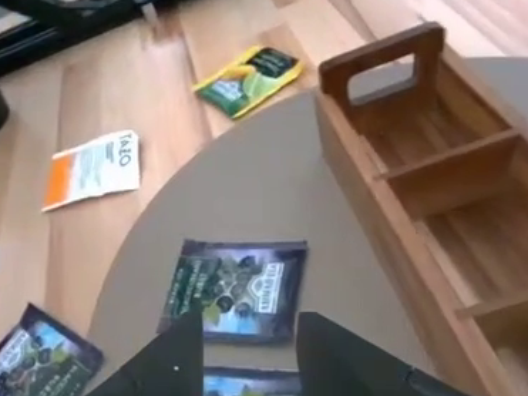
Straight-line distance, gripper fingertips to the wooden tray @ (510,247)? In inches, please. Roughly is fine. 7 inches
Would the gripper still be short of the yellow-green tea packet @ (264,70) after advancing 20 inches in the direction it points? no
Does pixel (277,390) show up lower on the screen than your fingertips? yes
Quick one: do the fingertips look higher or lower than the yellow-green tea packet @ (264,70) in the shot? lower
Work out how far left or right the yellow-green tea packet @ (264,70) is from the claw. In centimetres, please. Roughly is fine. right: 3 centimetres
